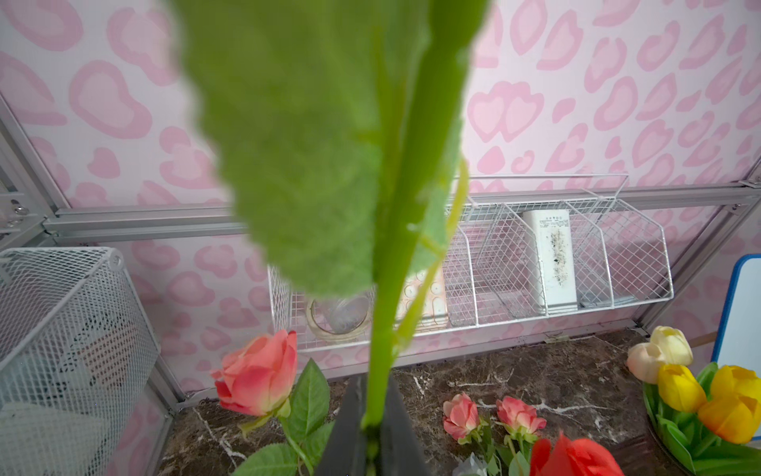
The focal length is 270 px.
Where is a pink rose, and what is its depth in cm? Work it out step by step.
Position in the image: (254, 371)
Edge pixels: (246, 346), (283, 416)
Apparent size = sqrt((283 - 246)**2 + (416 - 346)**2) = 79 px
Real size ~ 5.8 cm
Depth = focal length * real size / apparent size = 270 * 5.8 / 79 = 19.8 cm
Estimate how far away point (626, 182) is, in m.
0.489
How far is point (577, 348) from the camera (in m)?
0.660
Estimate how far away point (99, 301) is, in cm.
29.7
